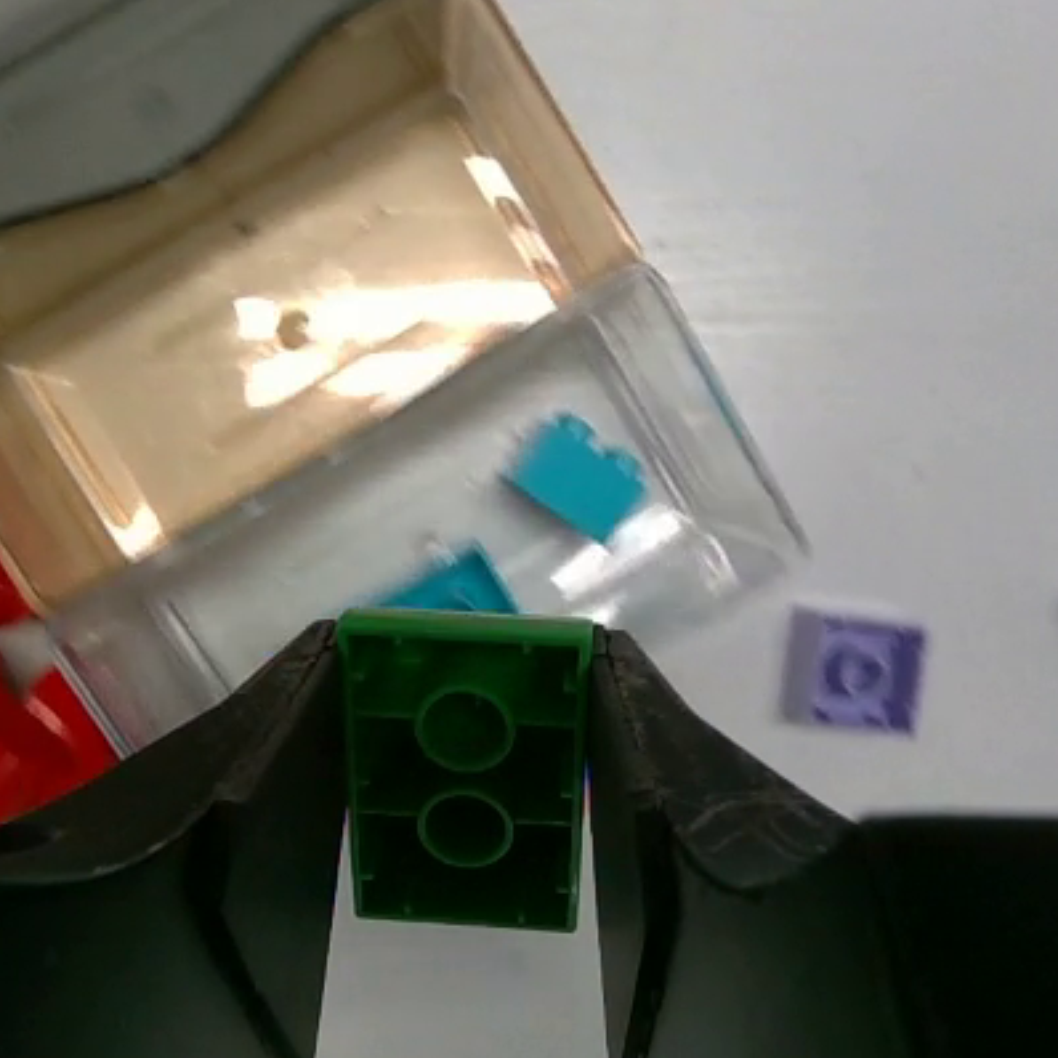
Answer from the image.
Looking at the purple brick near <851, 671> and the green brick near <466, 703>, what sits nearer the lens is the green brick.
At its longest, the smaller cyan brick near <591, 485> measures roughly 3 centimeters.
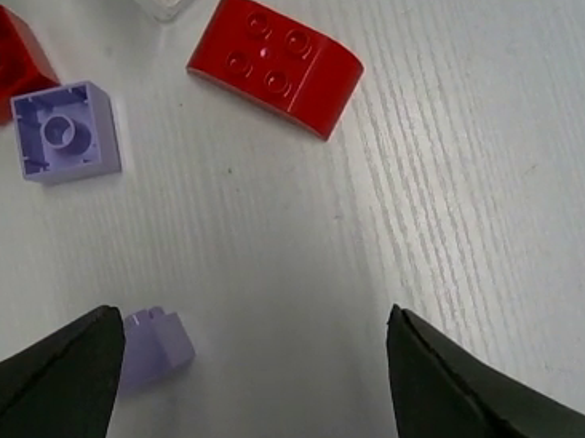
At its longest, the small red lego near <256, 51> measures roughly 6 centimeters.
